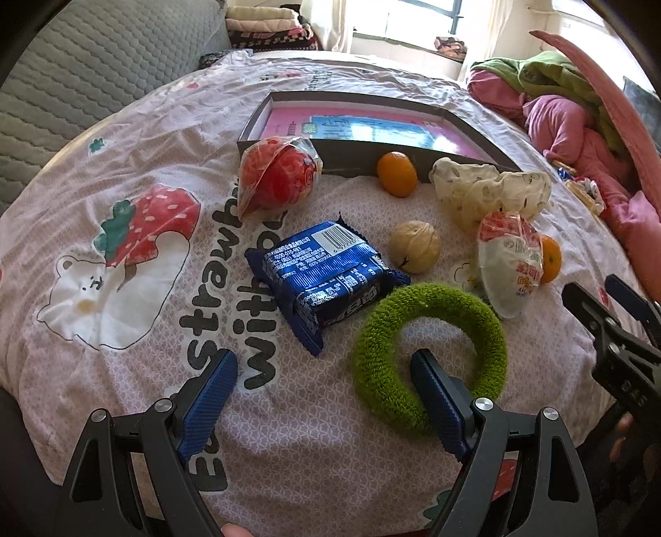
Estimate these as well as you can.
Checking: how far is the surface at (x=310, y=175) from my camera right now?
Maybe 143 millimeters.
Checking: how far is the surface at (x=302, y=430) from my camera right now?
Maybe 99 millimeters.
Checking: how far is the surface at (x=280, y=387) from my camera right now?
Maybe 110 millimeters.
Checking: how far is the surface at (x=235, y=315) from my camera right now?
Maybe 127 millimeters.
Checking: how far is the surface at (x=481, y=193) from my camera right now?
Maybe 141 millimeters.
